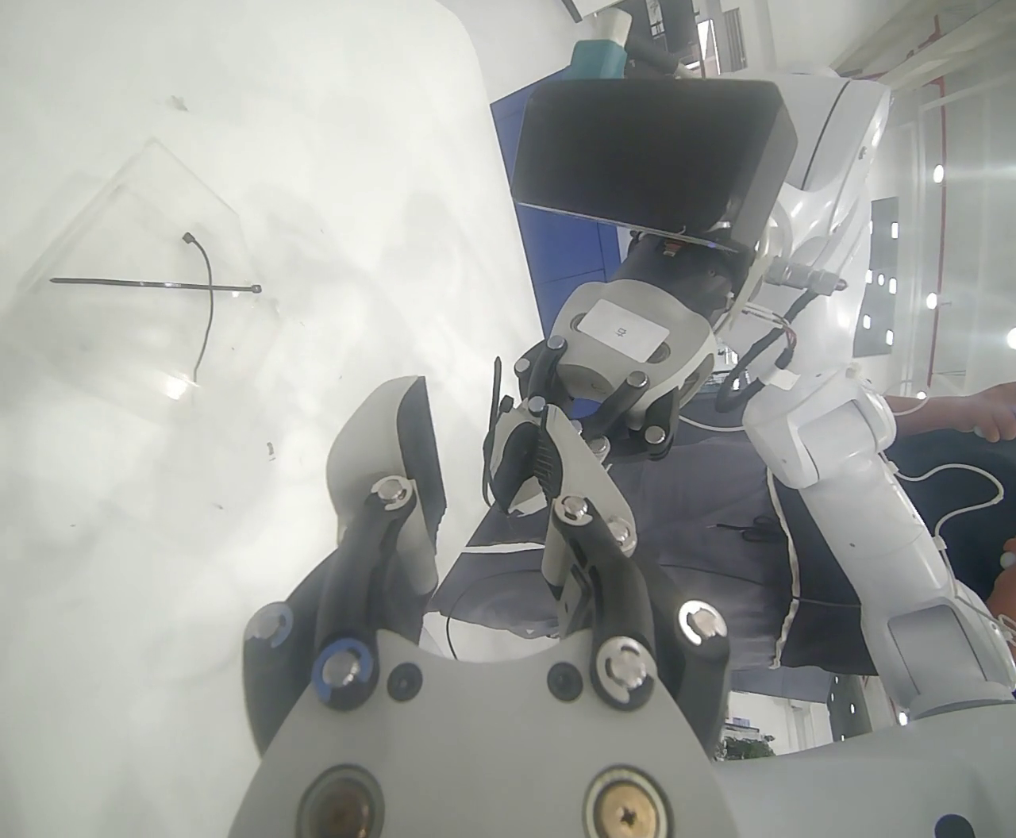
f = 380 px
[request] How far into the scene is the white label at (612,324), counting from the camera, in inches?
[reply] The z-distance from the camera to the white label at (612,324) is 7.1 in.
